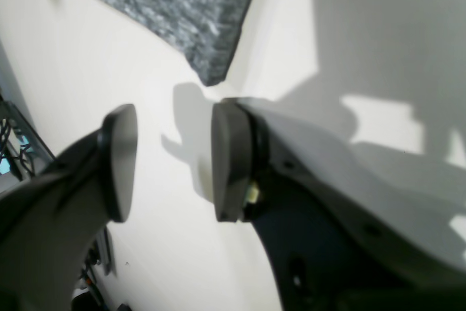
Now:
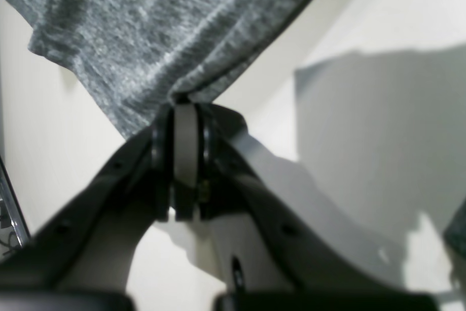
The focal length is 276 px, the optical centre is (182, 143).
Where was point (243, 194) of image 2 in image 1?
on the gripper
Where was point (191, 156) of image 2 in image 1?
moved
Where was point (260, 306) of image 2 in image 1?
on the gripper
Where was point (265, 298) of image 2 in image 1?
on the gripper
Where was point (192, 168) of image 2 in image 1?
moved
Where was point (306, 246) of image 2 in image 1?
on the gripper
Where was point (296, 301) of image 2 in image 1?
on the gripper
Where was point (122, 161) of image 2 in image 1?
on the gripper
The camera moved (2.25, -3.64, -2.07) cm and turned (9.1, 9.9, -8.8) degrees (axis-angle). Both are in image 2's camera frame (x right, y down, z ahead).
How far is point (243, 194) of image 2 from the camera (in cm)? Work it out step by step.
In image 1: it moves with the camera, so can't triangulate
Estimated depth ~ 7.2 cm
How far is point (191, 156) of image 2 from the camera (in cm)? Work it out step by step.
In image 1: it moved, so can't triangulate
Estimated depth ~ 9.2 cm
